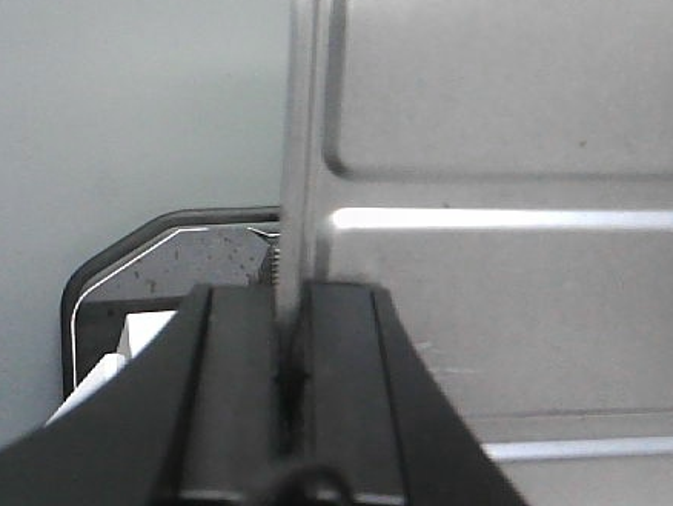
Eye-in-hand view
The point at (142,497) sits 6.8 centimetres from the camera.
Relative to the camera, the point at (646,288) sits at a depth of 15.3 centimetres.
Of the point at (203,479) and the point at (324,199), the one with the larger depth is the point at (324,199).
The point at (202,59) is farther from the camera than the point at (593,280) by 69.8 centimetres.
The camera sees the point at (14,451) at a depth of 7.3 centimetres.
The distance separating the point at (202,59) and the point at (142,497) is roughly 82.9 centimetres.
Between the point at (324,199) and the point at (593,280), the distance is 5.5 centimetres.
